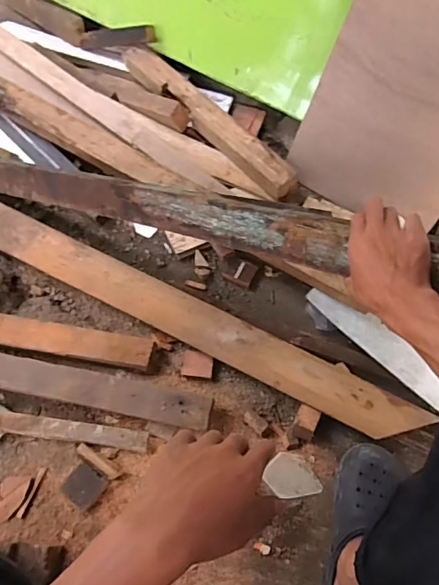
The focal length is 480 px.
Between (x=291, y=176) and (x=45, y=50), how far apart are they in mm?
634

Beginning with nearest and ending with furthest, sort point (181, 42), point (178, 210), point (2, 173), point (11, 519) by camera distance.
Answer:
point (178, 210), point (11, 519), point (2, 173), point (181, 42)

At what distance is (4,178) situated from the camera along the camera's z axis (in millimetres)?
973

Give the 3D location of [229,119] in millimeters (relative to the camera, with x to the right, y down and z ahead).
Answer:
(26, -355, 1047)

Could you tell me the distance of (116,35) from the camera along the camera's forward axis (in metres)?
1.179

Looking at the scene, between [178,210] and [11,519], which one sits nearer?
[178,210]

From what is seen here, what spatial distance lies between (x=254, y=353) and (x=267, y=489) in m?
0.239

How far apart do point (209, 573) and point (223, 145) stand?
32.43 inches

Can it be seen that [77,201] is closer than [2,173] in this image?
Yes

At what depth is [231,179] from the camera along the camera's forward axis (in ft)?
3.433

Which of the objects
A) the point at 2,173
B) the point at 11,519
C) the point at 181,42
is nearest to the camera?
the point at 11,519

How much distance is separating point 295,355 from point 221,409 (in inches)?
6.65

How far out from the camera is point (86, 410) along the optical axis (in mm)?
884

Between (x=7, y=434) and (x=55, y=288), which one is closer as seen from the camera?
(x=7, y=434)

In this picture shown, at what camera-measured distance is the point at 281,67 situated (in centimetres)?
105.1

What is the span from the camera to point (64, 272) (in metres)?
0.954

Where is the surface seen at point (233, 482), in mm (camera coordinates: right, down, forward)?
(11, 141, 335)

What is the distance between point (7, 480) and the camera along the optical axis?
2.741ft

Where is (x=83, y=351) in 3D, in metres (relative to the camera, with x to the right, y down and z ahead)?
(-0.246, 0.117, 0.886)

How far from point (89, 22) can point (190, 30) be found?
0.285 m

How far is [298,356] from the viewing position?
0.846m

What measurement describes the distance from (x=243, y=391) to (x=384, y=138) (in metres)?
0.548

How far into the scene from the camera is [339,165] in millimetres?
985
